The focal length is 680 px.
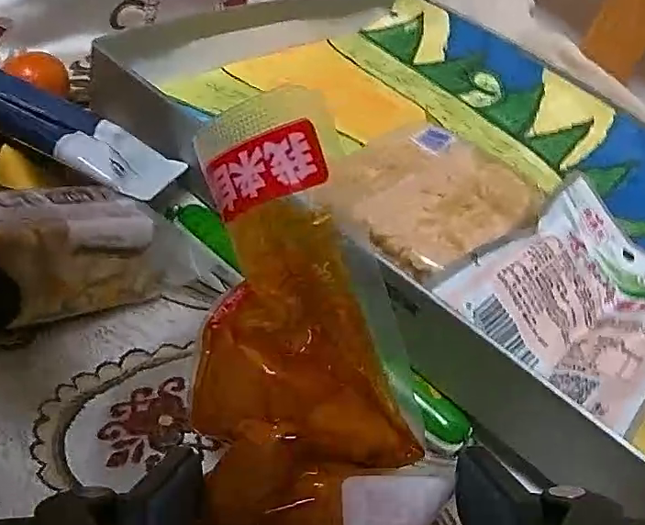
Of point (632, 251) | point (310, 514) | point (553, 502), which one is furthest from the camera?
point (632, 251)

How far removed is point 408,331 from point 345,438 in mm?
87

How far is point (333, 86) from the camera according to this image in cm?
37.9

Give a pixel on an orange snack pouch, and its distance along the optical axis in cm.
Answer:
[295, 363], 14.4 cm

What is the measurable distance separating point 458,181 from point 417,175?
0.067ft

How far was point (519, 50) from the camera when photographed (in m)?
0.422

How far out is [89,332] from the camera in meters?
0.212

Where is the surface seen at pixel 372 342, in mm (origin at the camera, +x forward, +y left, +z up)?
(143, -11, -17)

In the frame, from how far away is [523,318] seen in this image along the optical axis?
0.253 m

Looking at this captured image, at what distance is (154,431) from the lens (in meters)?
0.189

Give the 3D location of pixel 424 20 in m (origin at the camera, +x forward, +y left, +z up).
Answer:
(0.446, -0.069, 0.166)

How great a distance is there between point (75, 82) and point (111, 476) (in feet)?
0.724

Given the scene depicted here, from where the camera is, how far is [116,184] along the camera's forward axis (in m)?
0.231

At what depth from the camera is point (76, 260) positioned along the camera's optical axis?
19.4cm

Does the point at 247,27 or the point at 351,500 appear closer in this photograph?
the point at 351,500

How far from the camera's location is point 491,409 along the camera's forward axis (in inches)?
8.41

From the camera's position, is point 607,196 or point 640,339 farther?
point 607,196

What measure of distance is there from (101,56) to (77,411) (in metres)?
0.176
